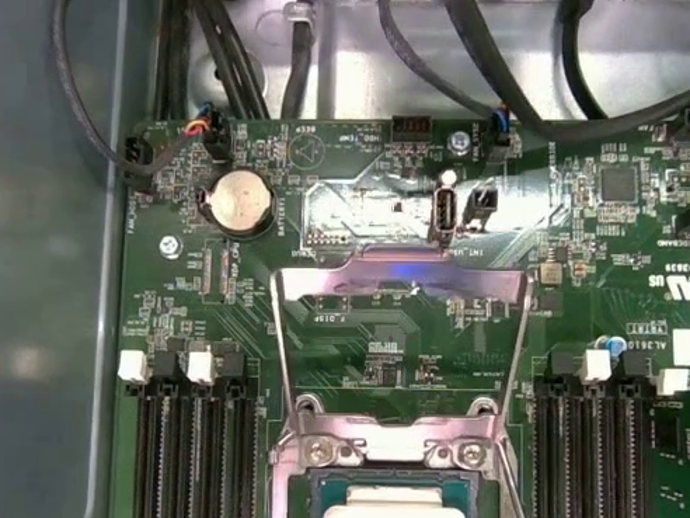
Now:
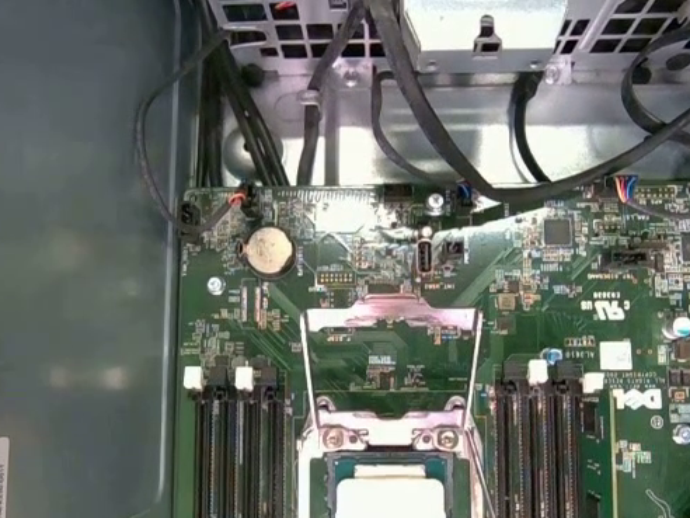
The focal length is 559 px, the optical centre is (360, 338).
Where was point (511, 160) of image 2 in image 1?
[554, 95]
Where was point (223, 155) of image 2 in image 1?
[189, 85]
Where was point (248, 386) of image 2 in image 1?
[206, 378]
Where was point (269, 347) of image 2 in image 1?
[239, 328]
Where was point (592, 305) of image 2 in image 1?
[663, 280]
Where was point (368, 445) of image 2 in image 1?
[365, 460]
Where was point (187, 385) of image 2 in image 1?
[124, 375]
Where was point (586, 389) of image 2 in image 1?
[663, 391]
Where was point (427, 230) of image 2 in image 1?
[449, 177]
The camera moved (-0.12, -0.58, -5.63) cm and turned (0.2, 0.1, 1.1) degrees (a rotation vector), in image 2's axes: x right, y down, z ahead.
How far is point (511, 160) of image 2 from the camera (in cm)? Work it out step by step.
In image 1: (554, 95)
Lens distortion: small
With the camera's turn undone = (554, 95) rotated by (-0.2, -0.1, -1.1) degrees = (548, 94)
Shift in y = 94 - 160 = -66 px
Pixels from centre = 94 - 338 = -244 px
Depth = (focal length · move down - pixels from centre · move ahead) / shift = (559 · (-0.58) - (-244) · (-5.63)) / (-66) = (-324.22 - 1373.72) / (-66) = -1697.94 / (-66) = 25.7 cm
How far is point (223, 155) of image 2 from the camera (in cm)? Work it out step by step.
In image 1: (189, 85)
Lens distortion: small
With the camera's turn undone = (189, 85) rotated by (-0.2, -0.1, -1.1) degrees = (183, 91)
Shift in y = 91 - 155 = -64 px
Pixels from centre = 91 - 338 = -247 px
Depth = (focal length · move down - pixels from centre · move ahead) / shift = (559 · (-0.58) - (-247) · (-5.63)) / (-64) = (-324.22 - 1390.61) / (-64) = -1714.83 / (-64) = 26.8 cm
